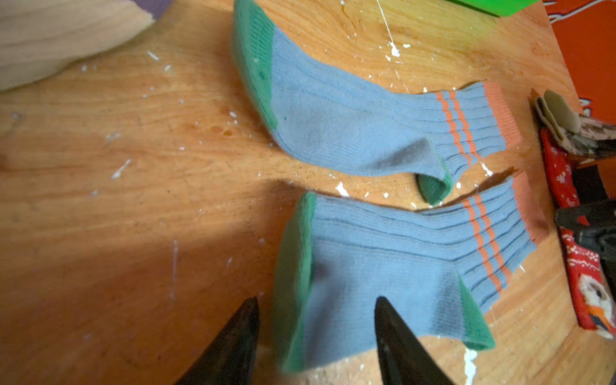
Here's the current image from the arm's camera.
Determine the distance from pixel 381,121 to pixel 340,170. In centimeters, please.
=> 5.1 centimeters
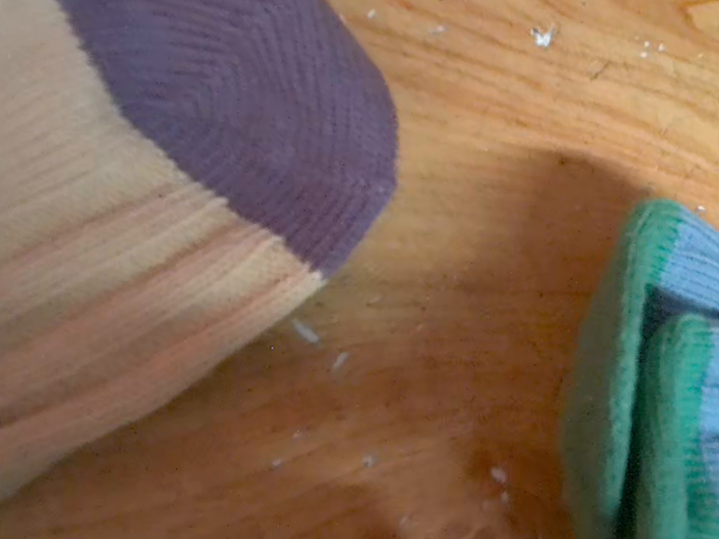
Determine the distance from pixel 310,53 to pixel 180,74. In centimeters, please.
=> 2.1 centimeters
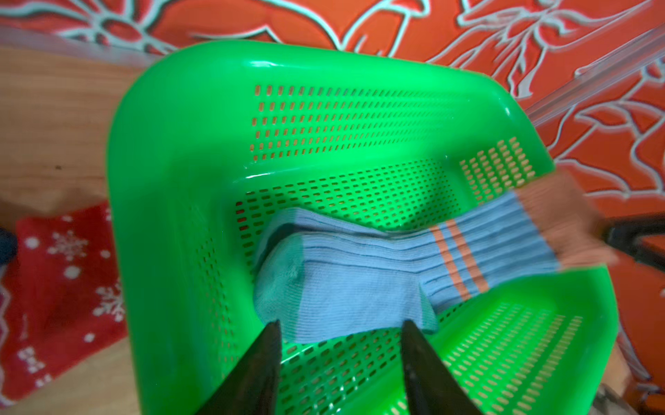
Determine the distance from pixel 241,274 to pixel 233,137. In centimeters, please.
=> 9.0 centimeters
